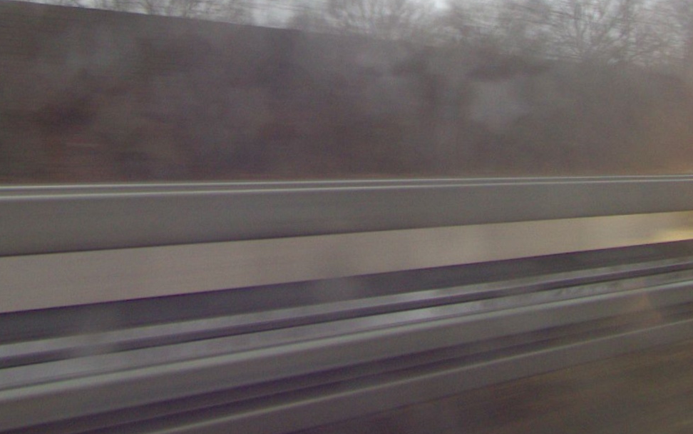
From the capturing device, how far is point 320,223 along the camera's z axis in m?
2.79

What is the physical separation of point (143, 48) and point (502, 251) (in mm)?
22013

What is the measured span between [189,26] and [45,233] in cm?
1926

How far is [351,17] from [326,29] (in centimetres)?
370

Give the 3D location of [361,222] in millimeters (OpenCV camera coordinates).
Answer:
(57, 19, 2937)

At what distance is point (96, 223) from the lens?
2249 mm

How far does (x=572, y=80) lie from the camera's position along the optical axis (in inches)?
1310

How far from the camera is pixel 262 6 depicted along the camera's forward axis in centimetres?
2461

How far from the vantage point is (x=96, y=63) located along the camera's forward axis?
20.2 metres

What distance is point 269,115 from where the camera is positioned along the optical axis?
885 inches

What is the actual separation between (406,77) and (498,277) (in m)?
24.1

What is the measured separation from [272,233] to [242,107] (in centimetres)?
1954

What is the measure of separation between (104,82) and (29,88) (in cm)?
325

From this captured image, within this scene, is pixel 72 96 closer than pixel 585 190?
No

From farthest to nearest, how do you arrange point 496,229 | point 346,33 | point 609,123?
point 609,123
point 346,33
point 496,229

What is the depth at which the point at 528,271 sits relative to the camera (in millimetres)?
4079

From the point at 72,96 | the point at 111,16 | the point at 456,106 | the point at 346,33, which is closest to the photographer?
the point at 72,96

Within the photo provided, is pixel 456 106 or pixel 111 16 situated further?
pixel 456 106

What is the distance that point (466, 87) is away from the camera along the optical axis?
27.9 metres

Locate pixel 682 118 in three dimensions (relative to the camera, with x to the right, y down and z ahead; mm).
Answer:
(18343, -5309, 40302)

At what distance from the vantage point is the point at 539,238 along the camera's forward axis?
391 centimetres

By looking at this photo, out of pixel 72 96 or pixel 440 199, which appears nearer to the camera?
pixel 440 199

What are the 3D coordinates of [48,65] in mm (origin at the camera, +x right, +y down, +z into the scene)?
(-8974, -4330, 20039)
